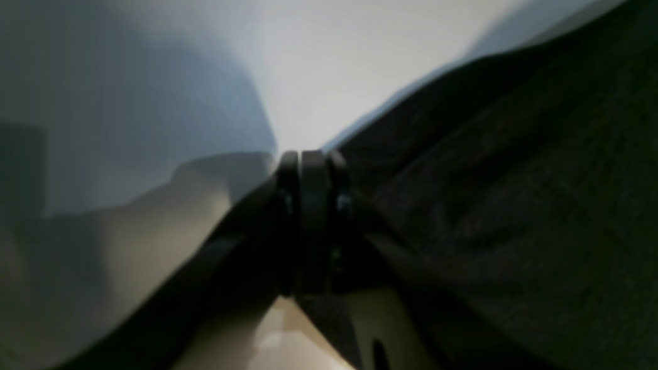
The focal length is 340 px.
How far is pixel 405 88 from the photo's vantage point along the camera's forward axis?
15.8cm

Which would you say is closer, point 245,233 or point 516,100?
point 245,233

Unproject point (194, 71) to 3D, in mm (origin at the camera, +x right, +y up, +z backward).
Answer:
(-55, 46, -137)

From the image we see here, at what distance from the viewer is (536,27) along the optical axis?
175mm

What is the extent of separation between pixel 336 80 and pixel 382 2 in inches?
1.66

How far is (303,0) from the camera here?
0.486ft

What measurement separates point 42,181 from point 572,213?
0.769 ft

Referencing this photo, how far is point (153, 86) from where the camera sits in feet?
0.435

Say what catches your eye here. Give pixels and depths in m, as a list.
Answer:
- table (340, 41): 0.151 m

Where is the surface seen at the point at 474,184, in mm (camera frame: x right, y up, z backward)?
(67, 0, -162)

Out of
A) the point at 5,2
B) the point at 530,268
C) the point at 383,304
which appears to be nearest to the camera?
the point at 383,304

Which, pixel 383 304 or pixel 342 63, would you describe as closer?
pixel 383 304

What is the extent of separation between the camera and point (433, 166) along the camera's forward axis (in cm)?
15.7

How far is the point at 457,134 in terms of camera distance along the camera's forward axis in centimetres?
16.1

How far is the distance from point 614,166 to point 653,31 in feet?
0.251

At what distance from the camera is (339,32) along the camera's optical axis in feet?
0.496

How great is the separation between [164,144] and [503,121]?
15.2 cm

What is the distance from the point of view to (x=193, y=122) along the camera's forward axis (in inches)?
5.34
